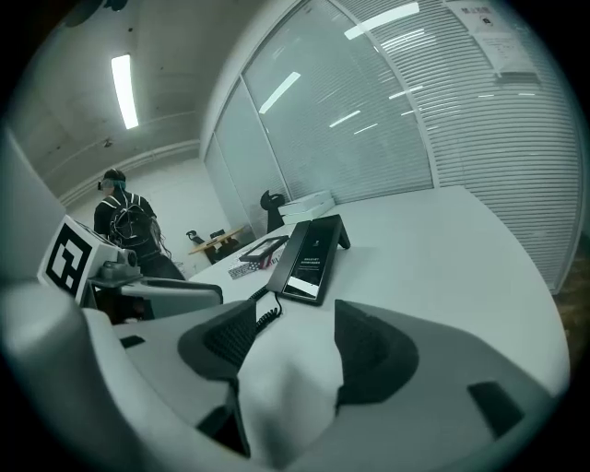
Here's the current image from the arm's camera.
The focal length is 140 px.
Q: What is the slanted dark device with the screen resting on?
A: The slanted dark device is resting on the white table.
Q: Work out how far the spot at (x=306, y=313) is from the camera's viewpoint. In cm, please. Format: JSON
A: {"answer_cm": 20.4}
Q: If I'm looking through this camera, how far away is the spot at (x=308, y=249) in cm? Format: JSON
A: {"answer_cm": 27.9}
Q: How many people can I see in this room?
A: One person is visible.
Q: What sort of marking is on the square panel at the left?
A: A blocky black-and-white square marker
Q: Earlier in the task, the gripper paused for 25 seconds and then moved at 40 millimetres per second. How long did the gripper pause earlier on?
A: The gripper paused for 25 seconds.
